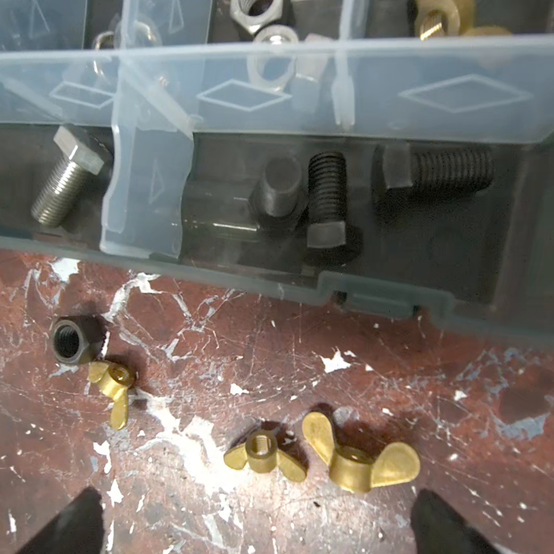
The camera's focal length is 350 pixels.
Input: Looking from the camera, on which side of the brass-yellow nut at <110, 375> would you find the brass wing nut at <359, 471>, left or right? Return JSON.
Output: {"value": "right"}
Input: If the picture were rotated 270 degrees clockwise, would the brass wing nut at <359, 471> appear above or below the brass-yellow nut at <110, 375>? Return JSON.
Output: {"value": "above"}
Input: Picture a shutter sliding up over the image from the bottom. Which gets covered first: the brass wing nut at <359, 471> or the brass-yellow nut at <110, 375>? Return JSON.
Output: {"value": "the brass wing nut"}
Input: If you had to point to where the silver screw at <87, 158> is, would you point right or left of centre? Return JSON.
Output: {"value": "left"}
